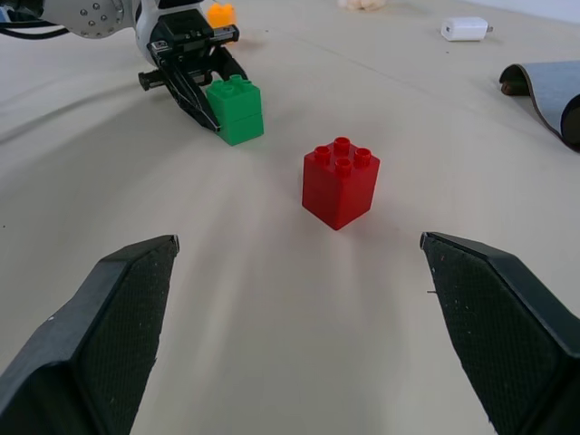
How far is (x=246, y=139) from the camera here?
28.5cm

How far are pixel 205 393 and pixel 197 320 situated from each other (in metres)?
0.035

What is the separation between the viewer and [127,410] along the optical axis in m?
0.067

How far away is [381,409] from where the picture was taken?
13.5 cm

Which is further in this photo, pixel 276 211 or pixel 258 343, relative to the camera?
pixel 276 211

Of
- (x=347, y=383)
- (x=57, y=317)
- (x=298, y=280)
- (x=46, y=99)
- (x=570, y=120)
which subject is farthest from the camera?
(x=46, y=99)

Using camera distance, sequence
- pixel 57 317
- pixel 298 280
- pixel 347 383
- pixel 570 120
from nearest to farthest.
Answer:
1. pixel 57 317
2. pixel 347 383
3. pixel 298 280
4. pixel 570 120

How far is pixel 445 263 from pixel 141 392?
7.7 centimetres

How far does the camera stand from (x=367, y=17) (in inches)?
22.73

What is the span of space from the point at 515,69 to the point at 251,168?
0.924 feet

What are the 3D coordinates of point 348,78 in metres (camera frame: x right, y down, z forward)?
(0.068, -0.148, 0.384)

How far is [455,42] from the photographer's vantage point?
0.474 metres

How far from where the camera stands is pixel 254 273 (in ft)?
0.617

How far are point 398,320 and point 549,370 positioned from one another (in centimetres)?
11.1

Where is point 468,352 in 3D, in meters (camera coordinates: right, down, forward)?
(0.041, 0.030, 0.078)

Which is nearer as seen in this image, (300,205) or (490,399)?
(490,399)

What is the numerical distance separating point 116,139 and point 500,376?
0.992 ft

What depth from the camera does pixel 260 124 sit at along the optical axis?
0.287 metres

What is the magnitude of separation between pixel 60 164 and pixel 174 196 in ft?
0.337

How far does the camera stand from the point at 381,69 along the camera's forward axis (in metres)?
0.404

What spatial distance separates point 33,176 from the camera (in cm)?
25.4

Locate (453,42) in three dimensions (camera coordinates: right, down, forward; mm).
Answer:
(226, -233, 474)
